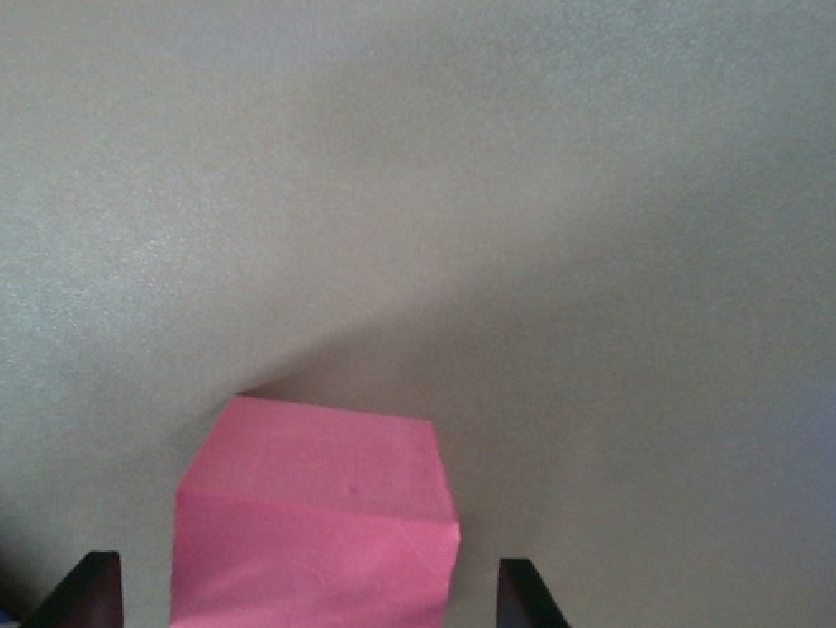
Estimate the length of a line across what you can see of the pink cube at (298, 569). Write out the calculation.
True span ≈ 5.9 cm
Endpoints: (172, 552), (447, 590)
Span in the image = sqrt((447 - 172)^2 + (590 - 552)^2) = 278 px
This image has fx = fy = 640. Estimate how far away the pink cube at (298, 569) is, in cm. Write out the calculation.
Distance from the camera = focal length * true span / span in the image = 640 * 5.9 / 278 = 13.6 cm
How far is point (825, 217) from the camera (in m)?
0.17
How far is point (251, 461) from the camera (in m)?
0.15
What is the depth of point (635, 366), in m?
0.18
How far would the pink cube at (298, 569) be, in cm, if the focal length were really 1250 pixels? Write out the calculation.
Distance from the camera = focal length * true span / span in the image = 1250 * 5.9 / 278 = 26.5 cm
